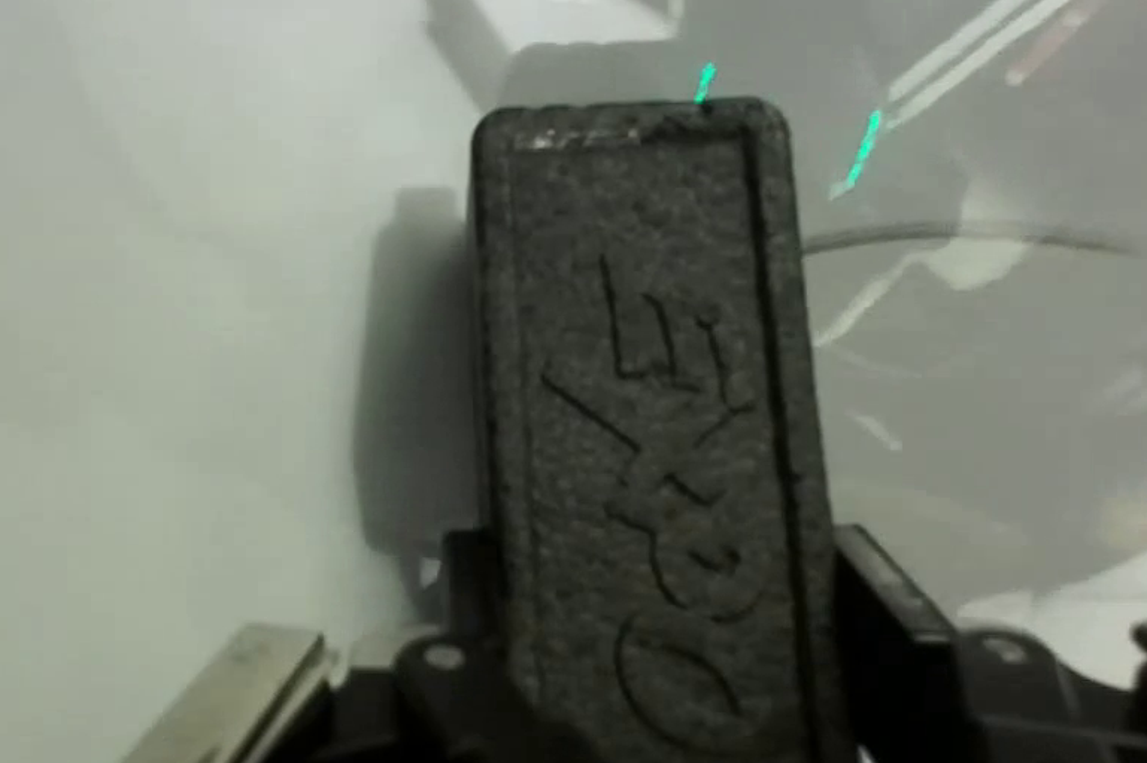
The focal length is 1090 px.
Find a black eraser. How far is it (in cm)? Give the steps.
Location: (645, 324)
Opposite edges: (484, 491), (821, 452)
Size in the image = √((821 - 484)² + (491 - 452)²) = 339 px
True size ≈ 4.9 cm
Distance from the camera = focal length · true size / size in the image = 1090 · 4.9 / 339 = 15.8 cm
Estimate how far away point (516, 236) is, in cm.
16.6
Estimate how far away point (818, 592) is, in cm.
15.5
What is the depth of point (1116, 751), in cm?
11.2
